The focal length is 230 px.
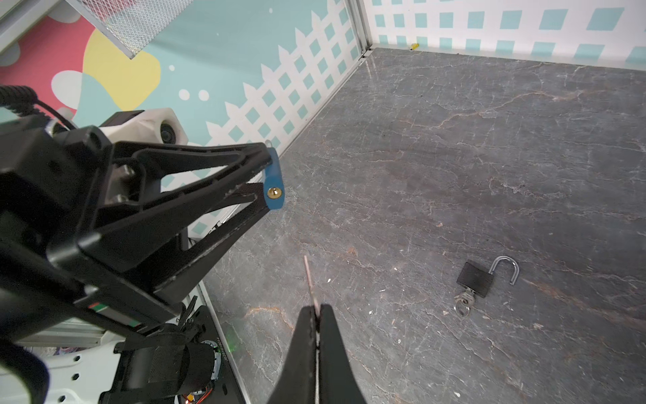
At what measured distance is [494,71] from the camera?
1.386 feet

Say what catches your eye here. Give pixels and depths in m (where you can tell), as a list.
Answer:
- grey stone-look floor [454, 140]: 0.393 m
- black padlock [473, 279]: 0.281 m
- thin metal key [309, 276]

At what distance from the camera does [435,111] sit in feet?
1.440

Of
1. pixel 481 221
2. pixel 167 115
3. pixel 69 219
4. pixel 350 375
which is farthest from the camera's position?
pixel 481 221

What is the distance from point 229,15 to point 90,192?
501 millimetres

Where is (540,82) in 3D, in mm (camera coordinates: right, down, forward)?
(370, -171, 373)

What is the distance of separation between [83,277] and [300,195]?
16.17 inches

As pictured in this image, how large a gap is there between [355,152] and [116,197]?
428 mm

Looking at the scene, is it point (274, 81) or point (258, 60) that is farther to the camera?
point (274, 81)

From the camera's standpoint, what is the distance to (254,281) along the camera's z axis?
0.436 meters

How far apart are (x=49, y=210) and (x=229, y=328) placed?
40.2 cm

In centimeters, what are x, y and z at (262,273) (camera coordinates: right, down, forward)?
(-10.7, 14.5, 43.8)

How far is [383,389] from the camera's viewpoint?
27.9 centimetres

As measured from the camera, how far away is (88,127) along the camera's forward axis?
0.354ft

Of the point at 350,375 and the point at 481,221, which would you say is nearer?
the point at 350,375

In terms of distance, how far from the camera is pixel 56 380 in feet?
0.816

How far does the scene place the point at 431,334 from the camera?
0.284 meters

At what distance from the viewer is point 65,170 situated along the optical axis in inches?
3.68
